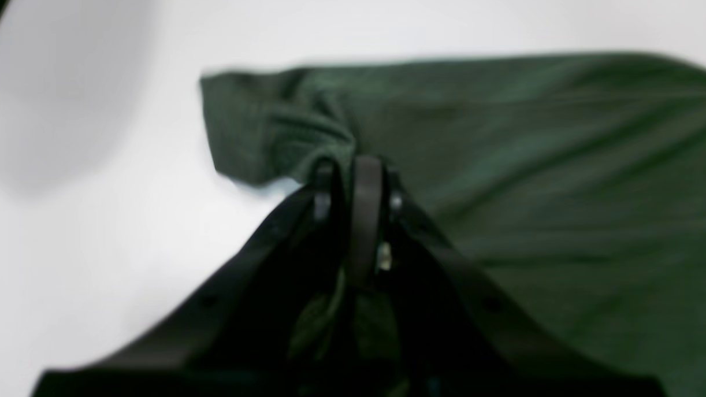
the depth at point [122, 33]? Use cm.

Roughly 14.6 centimetres from the viewpoint.

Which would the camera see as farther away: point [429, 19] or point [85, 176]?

I think point [429, 19].

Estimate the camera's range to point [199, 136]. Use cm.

Point [199, 136] sits about 13.5 centimetres away.

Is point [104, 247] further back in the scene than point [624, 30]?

No

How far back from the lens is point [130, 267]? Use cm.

It's 12.1 centimetres away.

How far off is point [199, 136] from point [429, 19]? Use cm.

It's about 12.2 centimetres.

